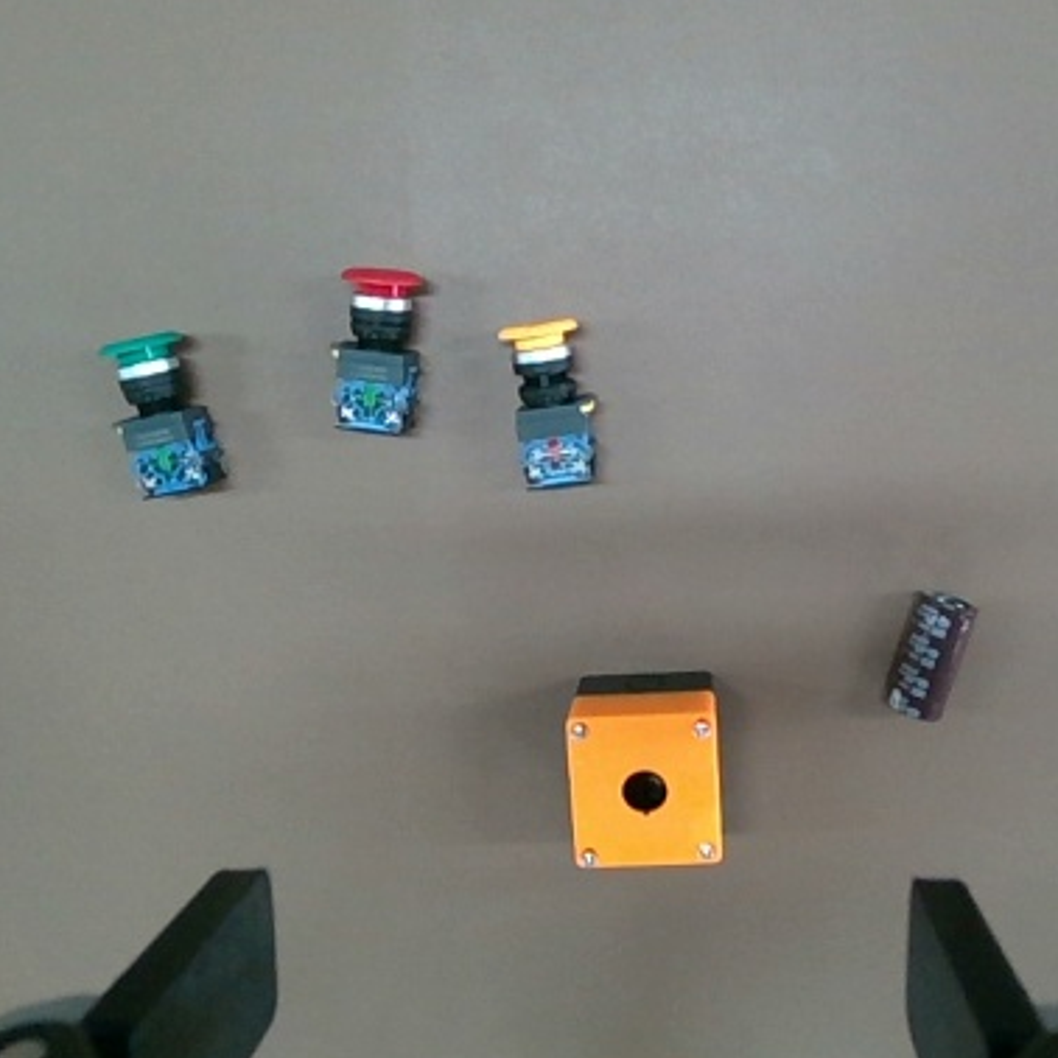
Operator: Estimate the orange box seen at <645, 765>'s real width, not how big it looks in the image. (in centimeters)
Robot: Something like 7.1 centimeters.
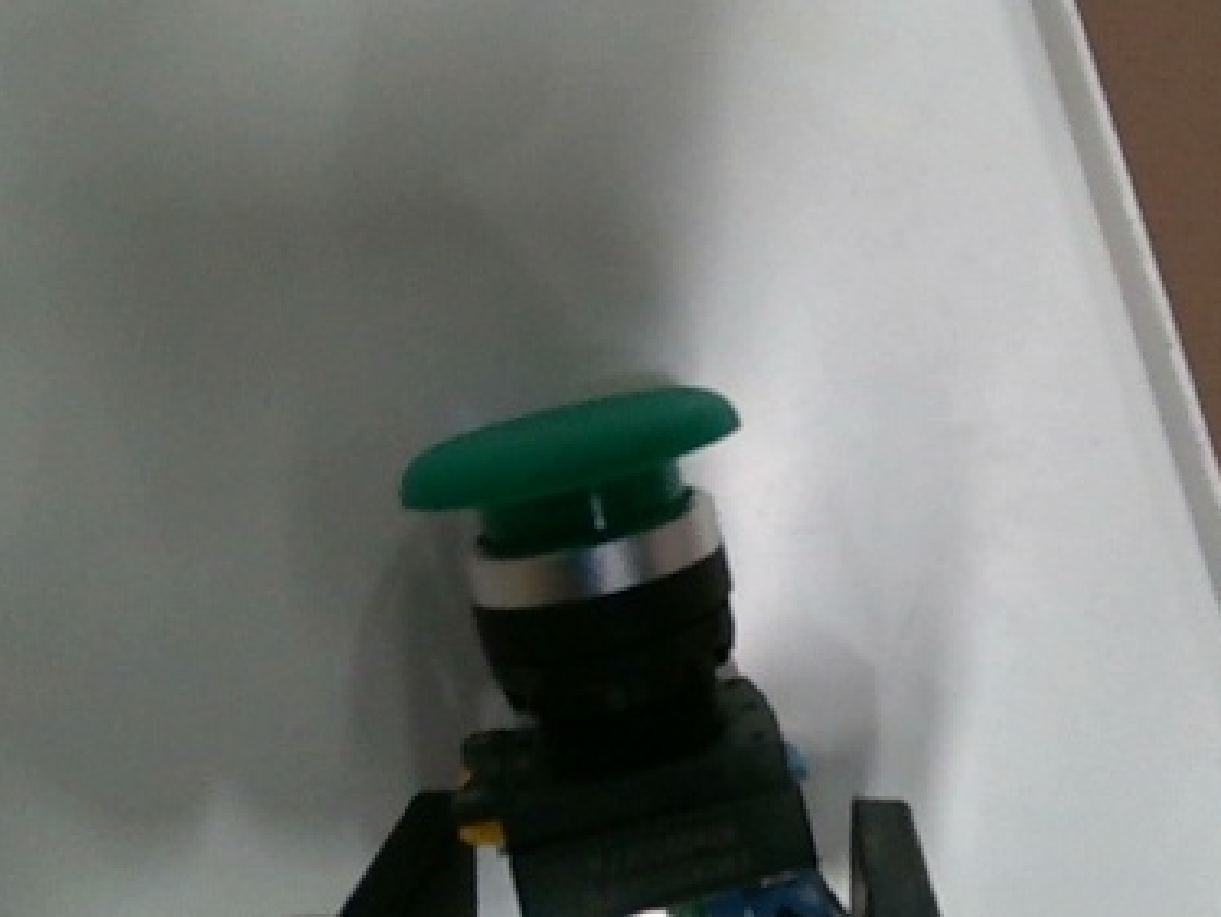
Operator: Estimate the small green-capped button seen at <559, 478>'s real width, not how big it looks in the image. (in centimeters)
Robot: Something like 1.6 centimeters.
